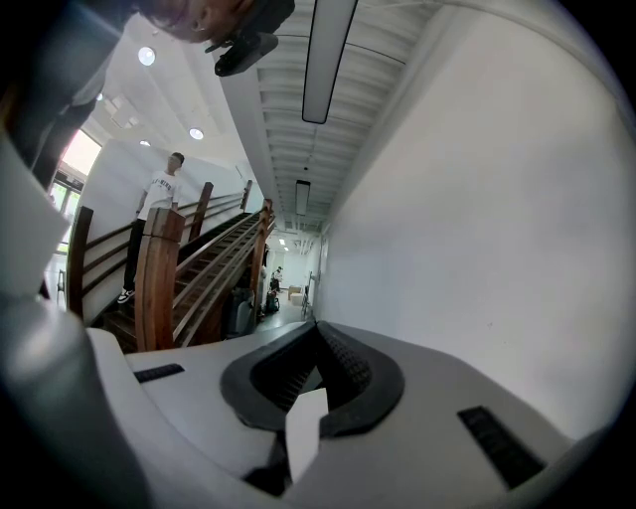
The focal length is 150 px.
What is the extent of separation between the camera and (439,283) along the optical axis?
0.458 meters

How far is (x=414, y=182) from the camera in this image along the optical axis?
2.116 feet

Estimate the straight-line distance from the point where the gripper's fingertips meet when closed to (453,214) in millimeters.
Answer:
609

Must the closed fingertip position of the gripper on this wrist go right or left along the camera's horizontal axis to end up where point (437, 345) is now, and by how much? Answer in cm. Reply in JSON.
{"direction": "right", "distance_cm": 43.3}

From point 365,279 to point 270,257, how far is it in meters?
3.341

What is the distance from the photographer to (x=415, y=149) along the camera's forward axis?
0.625m

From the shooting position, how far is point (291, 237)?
4.176 meters

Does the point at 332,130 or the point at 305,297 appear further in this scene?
the point at 305,297

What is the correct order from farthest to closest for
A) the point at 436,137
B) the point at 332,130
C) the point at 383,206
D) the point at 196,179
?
the point at 196,179 → the point at 332,130 → the point at 383,206 → the point at 436,137

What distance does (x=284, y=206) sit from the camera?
3.650m

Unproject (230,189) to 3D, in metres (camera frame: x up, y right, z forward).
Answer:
(1.754, -2.542, 3.800)

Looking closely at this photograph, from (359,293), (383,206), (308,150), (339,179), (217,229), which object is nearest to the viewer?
(383,206)

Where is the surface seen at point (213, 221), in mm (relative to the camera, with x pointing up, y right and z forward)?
(776, -2808, 3506)

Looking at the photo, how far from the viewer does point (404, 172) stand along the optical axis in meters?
0.730

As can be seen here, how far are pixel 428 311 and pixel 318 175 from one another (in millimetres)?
2357

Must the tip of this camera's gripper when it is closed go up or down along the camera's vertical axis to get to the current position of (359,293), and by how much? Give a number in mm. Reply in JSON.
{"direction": "down", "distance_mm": 311}

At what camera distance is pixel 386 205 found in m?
0.941

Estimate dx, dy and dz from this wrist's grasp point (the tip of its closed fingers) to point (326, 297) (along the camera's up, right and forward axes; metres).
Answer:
(-0.771, 0.147, 2.427)

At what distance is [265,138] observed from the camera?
1535 millimetres

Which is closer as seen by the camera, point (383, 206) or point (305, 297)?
point (383, 206)

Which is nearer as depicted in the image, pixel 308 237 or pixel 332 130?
pixel 332 130

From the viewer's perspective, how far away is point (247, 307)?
2.317 metres

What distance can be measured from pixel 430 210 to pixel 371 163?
3.117 feet

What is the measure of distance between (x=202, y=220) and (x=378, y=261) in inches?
151.78

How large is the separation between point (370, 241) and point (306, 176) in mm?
1790

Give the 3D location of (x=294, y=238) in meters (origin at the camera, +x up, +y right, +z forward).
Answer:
(0.342, -0.666, 4.178)

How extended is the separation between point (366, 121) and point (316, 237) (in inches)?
122.26
